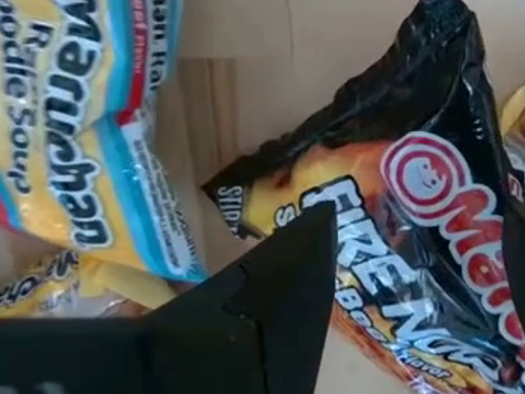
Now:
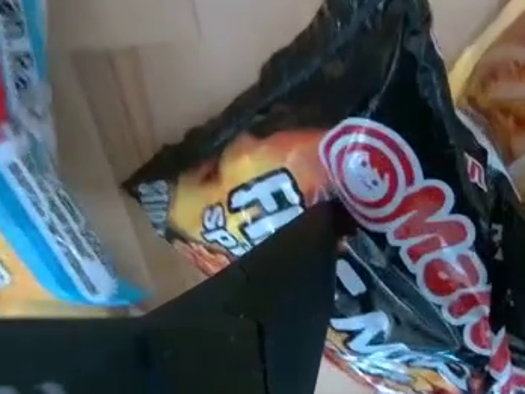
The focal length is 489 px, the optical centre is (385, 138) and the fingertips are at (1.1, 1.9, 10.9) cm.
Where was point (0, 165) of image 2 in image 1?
[129, 141]
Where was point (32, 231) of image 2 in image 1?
[141, 201]
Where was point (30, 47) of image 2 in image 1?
[166, 48]
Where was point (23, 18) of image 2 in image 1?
[166, 24]
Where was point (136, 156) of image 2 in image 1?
[217, 161]
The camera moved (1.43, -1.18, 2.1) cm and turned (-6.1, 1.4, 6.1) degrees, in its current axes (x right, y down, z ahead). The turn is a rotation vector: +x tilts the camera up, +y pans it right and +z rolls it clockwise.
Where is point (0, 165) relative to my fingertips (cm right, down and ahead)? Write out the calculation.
Match in image 1: (129, 141)
Lens distortion: small
With the camera's turn undone = (129, 141) rotated by (6.1, -1.4, -6.1) degrees = (112, 117)
Disparity in x = 112 - 0 = 112 px
Pixels from centre = 112 - 385 = -273 px
Depth = (focal length * move right - pixels from centre * move ahead) / disparity = (489 * 1.43 - (-273) * 2.1) / 112 = (699.27 - (-573.3)) / 112 = 1272.57 / 112 = 11.4 cm
Right of the camera: about -9.2 cm
Down from the camera: about 0.6 cm
From the fingertips = (right, down, depth) - fingertips = (-9.2, 0.6, 11.4) - (1.1, 1.9, 10.9) = (-10.3, -1.3, 0.5) cm
If I closed now, would that point be between the fingertips? no
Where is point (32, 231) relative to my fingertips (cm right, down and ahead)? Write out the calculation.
Match in image 1: (141, 201)
Lens distortion: small
With the camera's turn undone = (141, 201) rotated by (6.1, -1.4, -6.1) degrees = (134, 175)
Disparity in x = 134 - 32 = 102 px
Pixels from centre = 134 - 385 = -251 px
Depth = (focal length * move right - pixels from centre * move ahead) / disparity = (489 * 1.43 - (-251) * 2.1) / 102 = (699.27 - (-527.1)) / 102 = 1226.37 / 102 = 12.0 cm
Right of the camera: about -8.8 cm
Down from the camera: about 2.3 cm
From the fingertips = (right, down, depth) - fingertips = (-8.8, 2.3, 12.0) - (1.1, 1.9, 10.9) = (-9.9, 0.4, 1.1) cm
If I closed now, would that point be between the fingertips? no
